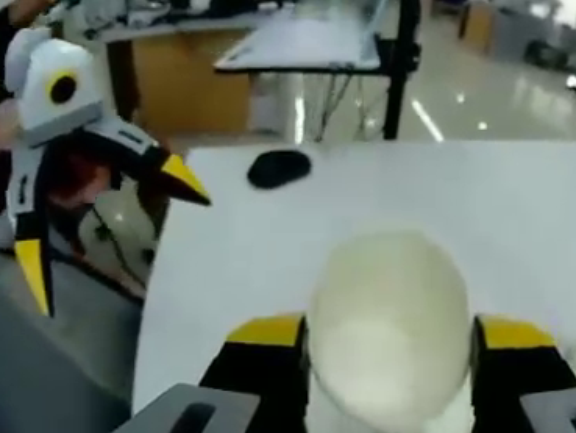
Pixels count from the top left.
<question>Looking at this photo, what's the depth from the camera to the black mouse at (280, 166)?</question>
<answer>About 49 cm</answer>
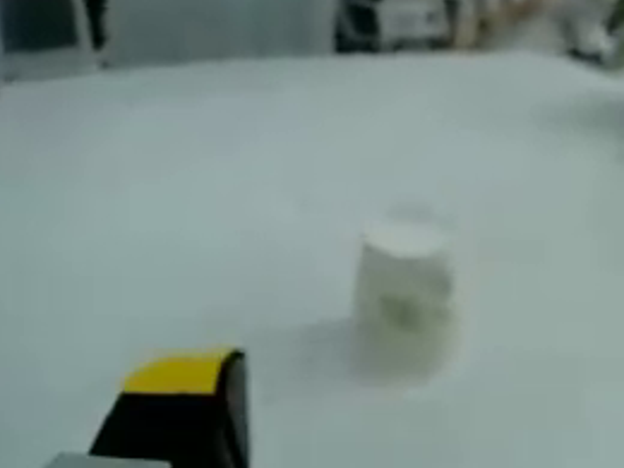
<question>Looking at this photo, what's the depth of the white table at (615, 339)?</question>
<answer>About 30 cm</answer>
